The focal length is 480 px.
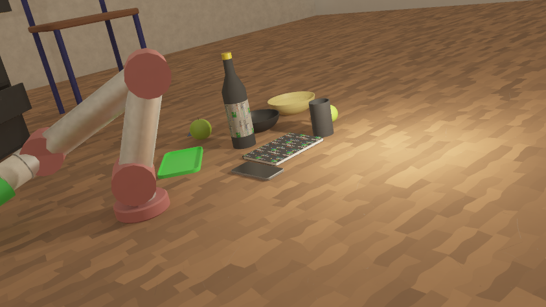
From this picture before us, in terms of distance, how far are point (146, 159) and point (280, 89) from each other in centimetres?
116.9

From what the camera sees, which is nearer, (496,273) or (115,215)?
(496,273)

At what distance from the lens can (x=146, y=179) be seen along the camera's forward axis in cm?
113.1

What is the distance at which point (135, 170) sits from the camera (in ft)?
3.663

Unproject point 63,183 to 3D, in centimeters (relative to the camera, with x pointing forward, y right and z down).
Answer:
(150.7, -66.3, 9.5)

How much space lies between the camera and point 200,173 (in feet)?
4.535

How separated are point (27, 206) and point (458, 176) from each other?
3.858 ft

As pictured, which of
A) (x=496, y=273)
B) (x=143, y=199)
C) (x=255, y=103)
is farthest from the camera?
(x=255, y=103)

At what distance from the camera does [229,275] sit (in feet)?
2.873

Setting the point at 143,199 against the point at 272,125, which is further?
the point at 272,125

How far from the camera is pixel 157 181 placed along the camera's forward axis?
1.383m

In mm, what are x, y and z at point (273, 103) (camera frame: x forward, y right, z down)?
(1853, 3, -193)

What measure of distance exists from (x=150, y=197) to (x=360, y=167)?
0.533 metres

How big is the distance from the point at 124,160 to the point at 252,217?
0.335m

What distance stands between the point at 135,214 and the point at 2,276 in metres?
0.301

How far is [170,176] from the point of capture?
1396 millimetres

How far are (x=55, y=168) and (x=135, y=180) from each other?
269mm

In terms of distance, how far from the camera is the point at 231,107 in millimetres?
1478

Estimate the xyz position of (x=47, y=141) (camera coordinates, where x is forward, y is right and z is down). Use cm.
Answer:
(121.3, -57.3, -3.1)

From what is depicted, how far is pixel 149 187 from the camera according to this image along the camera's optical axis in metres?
1.138

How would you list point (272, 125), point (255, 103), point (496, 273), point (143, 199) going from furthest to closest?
point (255, 103), point (272, 125), point (143, 199), point (496, 273)

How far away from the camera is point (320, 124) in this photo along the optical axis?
148.2 centimetres
